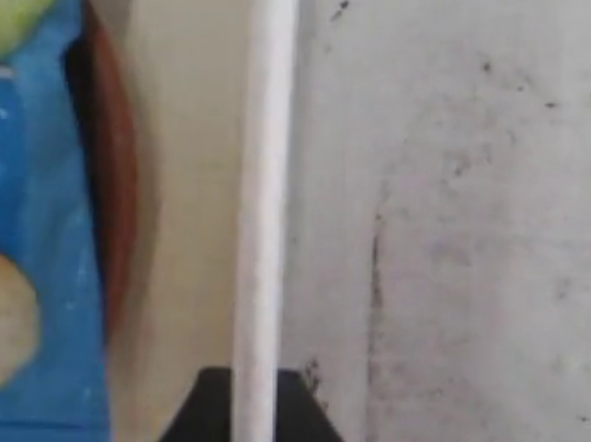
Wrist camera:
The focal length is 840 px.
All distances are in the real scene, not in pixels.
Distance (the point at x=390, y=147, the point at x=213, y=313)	5 cm.
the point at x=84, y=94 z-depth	15 cm.
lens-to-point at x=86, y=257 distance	15 cm.
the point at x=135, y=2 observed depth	16 cm.
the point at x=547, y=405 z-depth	17 cm.
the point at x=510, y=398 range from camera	17 cm.
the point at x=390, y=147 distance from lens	17 cm.
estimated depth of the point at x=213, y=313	17 cm.
